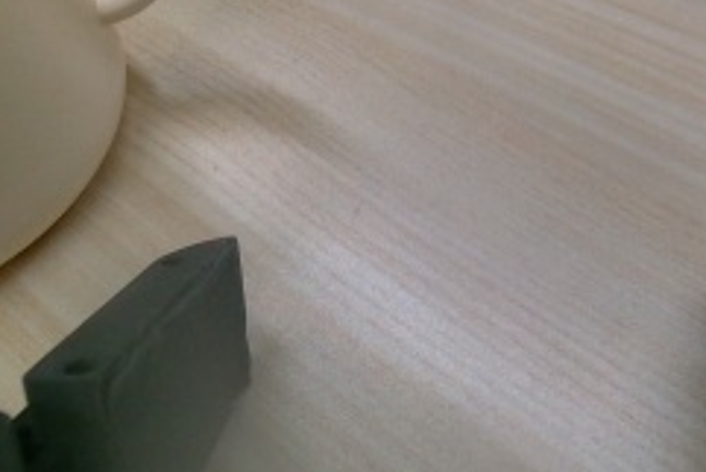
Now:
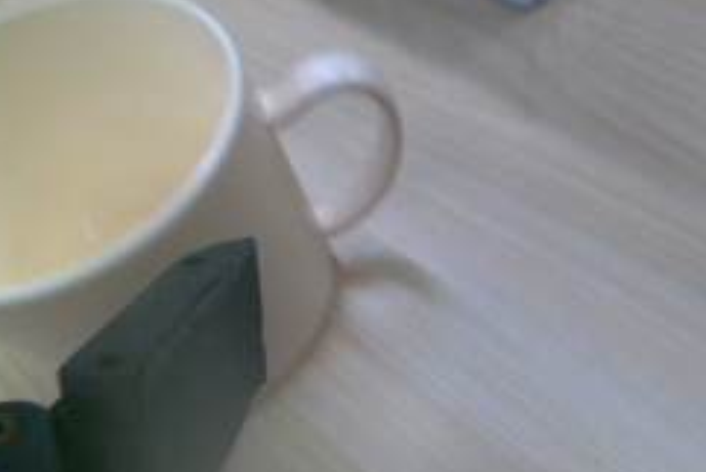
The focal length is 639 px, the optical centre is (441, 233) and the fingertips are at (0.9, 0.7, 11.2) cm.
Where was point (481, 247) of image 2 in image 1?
[380, 64]
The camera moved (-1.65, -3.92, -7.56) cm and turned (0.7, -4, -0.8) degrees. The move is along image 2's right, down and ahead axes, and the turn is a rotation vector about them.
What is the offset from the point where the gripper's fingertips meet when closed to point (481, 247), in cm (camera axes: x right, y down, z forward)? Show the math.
Same point in image 1: (380, 64)
Lens distortion: small
With the camera's turn undone = (380, 64) rotated by (-0.7, 4, 0.8) degrees = (427, 72)
Shift in y = 72 - 247 = -175 px
Pixels from centre = 72 - 233 = -161 px
Depth = (focal length * move down - pixels from centre * move ahead) / shift = (639 * (-3.92) - (-161) * (-7.56)) / (-175) = (-2504.88 - 1217.16) / (-175) = -3722.04 / (-175) = 21.3 cm
Right of the camera = (x - centre x) * depth / focal length = (481 - 441) * 21.3 / 639 = 1.3 cm
Down from the camera = (y - centre y) * depth / focal length = (247 - 233) * 21.3 / 639 = 0.5 cm
Offset = (right, down, depth) - fingertips = (1.3, 0.5, 21.3) - (0.9, 0.7, 11.2) = (0.4, -0.2, 10.1) cm
Between the fingers? no
